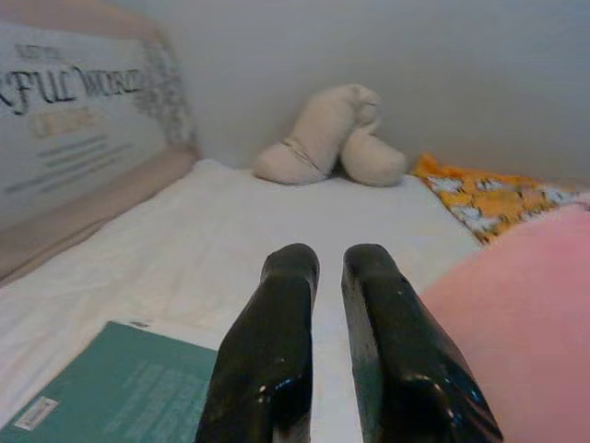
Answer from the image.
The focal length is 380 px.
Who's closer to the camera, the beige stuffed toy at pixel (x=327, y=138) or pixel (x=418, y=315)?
Pixel (x=418, y=315).
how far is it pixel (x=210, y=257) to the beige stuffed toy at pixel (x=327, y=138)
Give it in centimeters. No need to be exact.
63 cm.
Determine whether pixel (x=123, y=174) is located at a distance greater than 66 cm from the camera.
Yes.
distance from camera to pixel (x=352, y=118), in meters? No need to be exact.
1.17 m.
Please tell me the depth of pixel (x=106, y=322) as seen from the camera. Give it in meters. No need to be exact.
0.49 m.
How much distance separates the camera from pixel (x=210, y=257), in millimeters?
689 mm.
